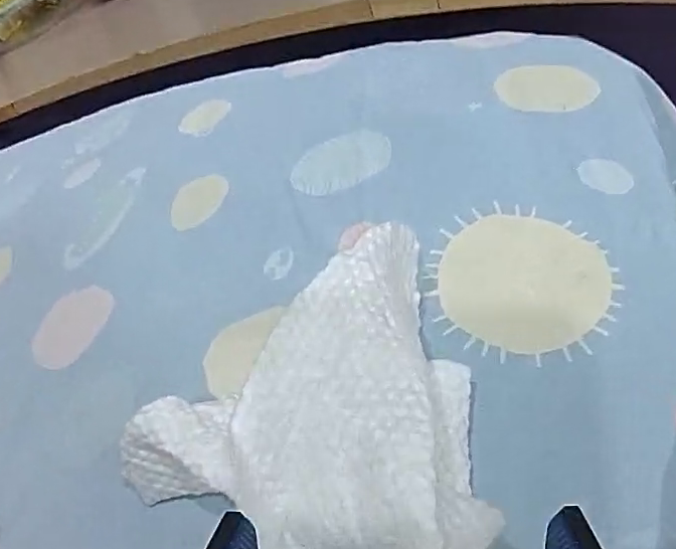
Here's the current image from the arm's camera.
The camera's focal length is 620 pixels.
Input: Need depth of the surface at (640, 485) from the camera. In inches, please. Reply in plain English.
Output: I'd estimate 5.7 inches.
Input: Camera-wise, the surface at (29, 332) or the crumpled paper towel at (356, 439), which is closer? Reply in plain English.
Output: The crumpled paper towel at (356, 439) is nearer.
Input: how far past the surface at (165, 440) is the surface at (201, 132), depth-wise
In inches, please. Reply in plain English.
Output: It's 7.2 inches deeper.
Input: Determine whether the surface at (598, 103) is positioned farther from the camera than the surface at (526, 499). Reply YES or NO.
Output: YES.
